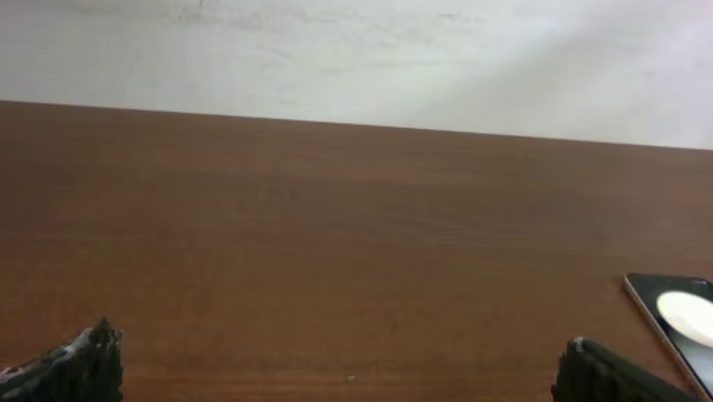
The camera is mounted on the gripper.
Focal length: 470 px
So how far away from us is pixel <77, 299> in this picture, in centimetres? The depth is 32.6 cm.
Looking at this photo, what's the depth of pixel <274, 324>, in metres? That's 0.325 m.
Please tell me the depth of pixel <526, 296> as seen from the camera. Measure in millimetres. 370 mm.
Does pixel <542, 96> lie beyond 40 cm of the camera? Yes.
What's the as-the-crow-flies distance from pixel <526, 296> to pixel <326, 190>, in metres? Looks like 0.214 m.
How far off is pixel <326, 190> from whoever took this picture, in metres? The depth is 0.479 m.
